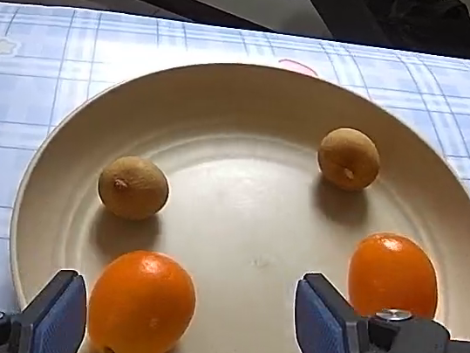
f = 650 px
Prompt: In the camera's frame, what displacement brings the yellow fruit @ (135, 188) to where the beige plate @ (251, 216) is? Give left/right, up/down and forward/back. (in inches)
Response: 1.9 right, 0.6 down, 0.9 forward

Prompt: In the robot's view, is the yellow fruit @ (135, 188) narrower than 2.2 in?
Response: Yes.

